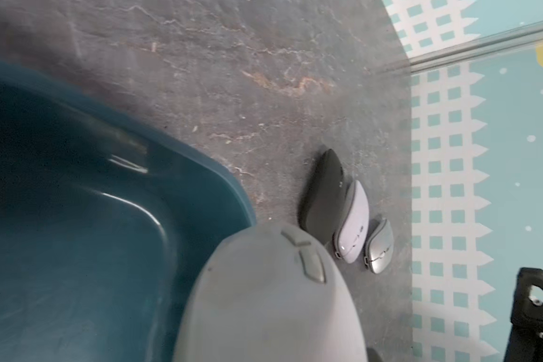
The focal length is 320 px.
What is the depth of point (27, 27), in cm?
14.8
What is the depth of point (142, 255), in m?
0.183
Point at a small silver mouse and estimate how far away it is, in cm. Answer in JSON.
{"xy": [378, 245], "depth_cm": 48.7}
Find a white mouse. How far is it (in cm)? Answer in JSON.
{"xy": [349, 238], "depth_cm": 39.3}
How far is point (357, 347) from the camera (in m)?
0.078
